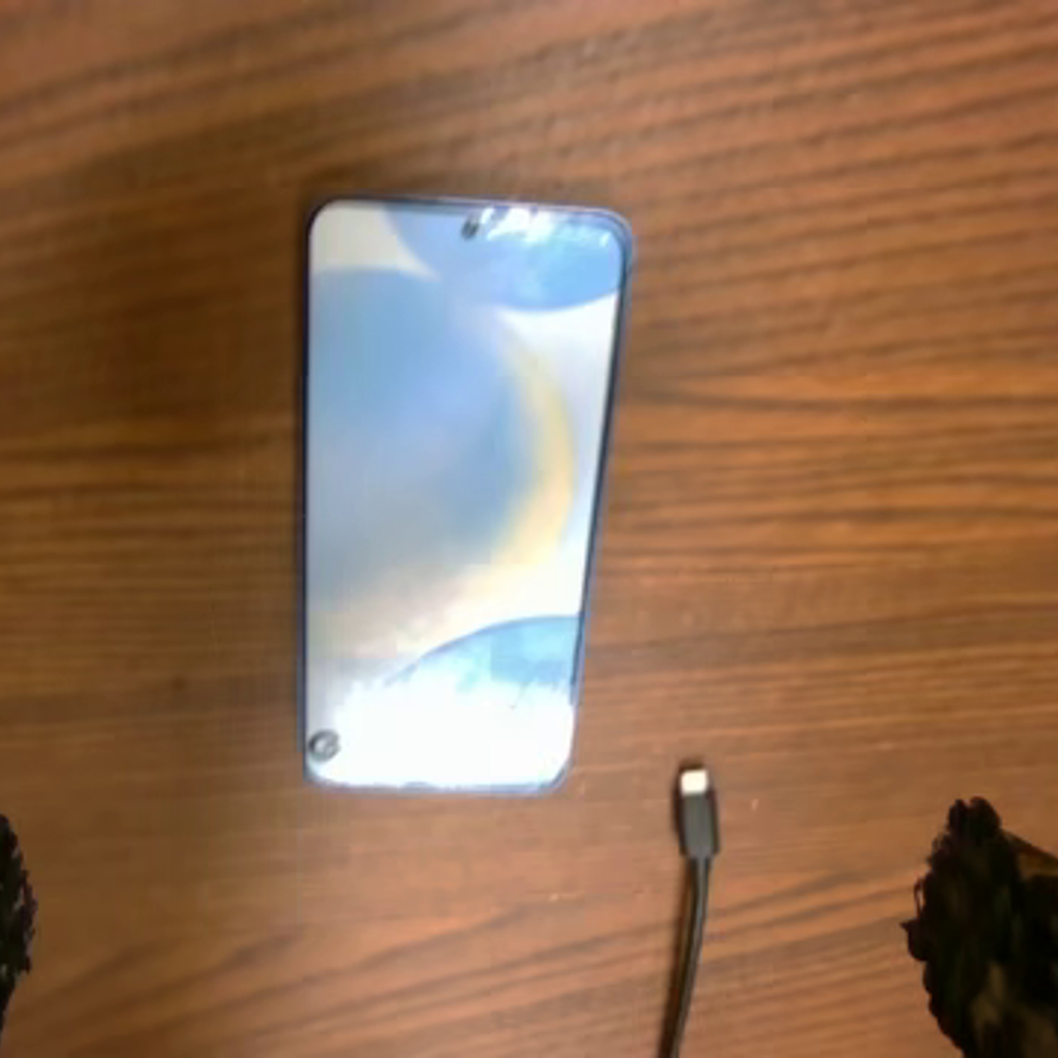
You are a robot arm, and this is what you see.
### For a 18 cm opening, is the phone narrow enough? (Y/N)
Y

